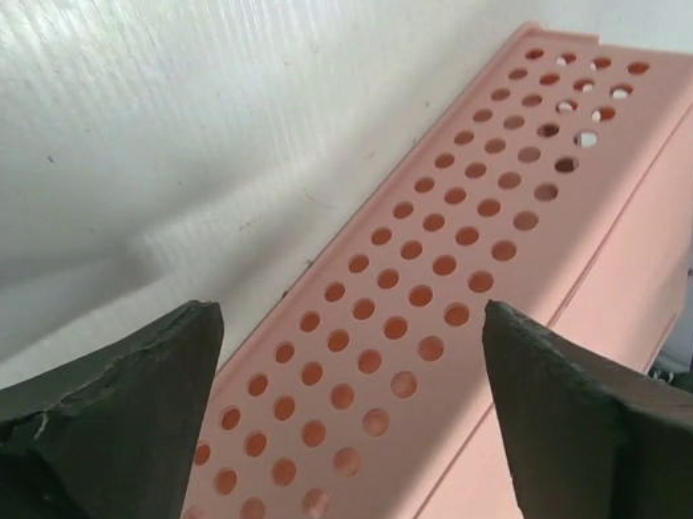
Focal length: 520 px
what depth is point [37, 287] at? 13.6 cm.
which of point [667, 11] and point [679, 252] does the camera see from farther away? Point [667, 11].
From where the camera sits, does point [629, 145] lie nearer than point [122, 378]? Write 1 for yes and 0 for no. 0
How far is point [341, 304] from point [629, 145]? 12.3 cm.
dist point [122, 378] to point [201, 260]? 8.0 cm.
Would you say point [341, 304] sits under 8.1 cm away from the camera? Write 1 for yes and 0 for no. 0
